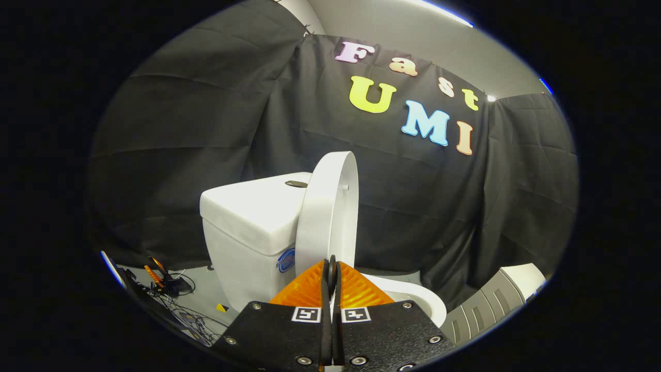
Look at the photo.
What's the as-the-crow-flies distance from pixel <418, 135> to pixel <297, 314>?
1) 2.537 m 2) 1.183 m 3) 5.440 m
2
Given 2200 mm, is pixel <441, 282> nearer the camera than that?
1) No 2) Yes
2
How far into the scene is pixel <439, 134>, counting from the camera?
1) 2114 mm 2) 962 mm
2
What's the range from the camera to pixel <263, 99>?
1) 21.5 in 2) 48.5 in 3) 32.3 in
3
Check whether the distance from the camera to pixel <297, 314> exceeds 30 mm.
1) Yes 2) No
1
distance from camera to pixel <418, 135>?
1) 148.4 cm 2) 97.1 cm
2
